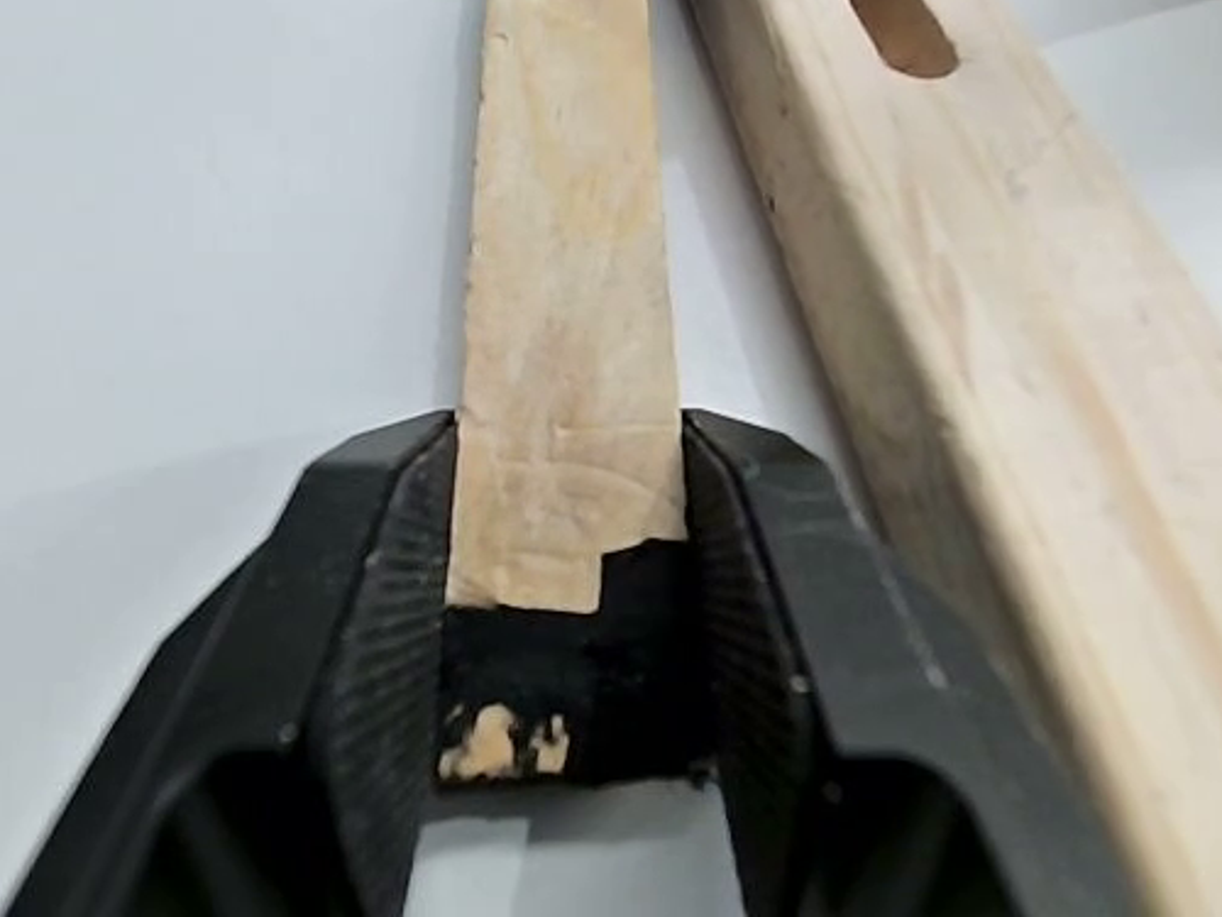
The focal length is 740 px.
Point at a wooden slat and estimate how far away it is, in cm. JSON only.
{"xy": [1079, 463], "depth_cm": 8.4}
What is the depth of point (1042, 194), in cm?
10.5
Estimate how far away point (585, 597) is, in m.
0.085
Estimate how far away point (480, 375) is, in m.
0.098
